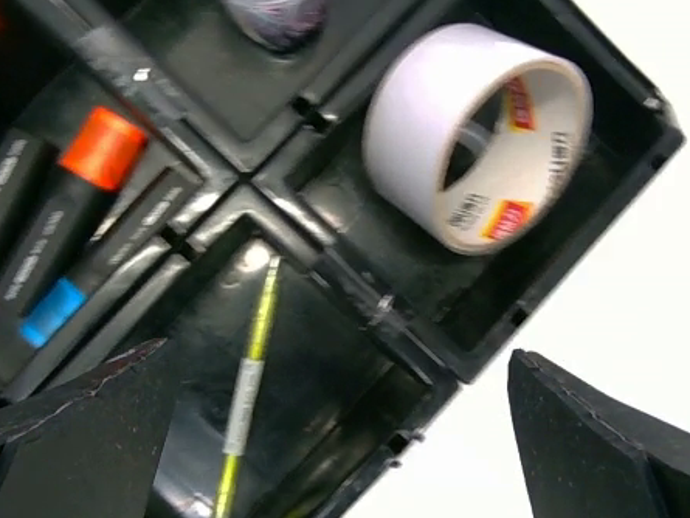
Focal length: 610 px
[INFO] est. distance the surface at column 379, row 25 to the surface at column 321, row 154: 6 cm
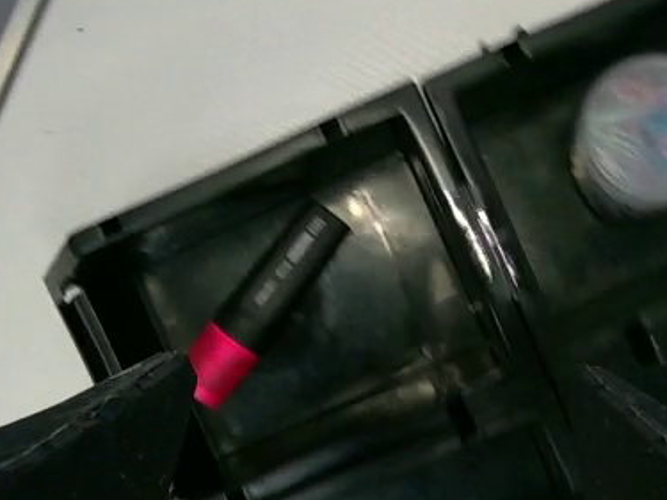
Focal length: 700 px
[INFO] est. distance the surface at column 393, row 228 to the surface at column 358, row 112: 9 cm
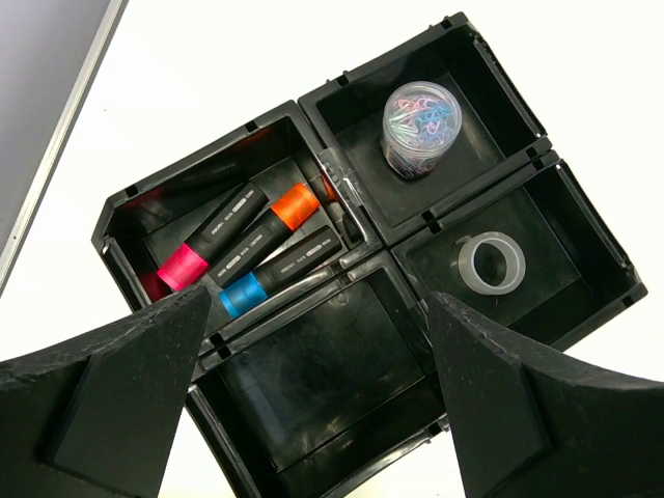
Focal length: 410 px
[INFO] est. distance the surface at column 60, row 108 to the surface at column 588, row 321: 47 cm
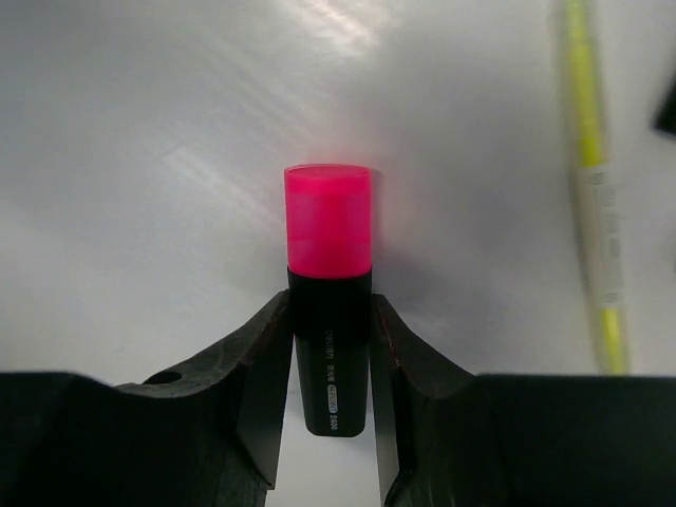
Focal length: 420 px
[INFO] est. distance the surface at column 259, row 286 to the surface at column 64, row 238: 7 cm
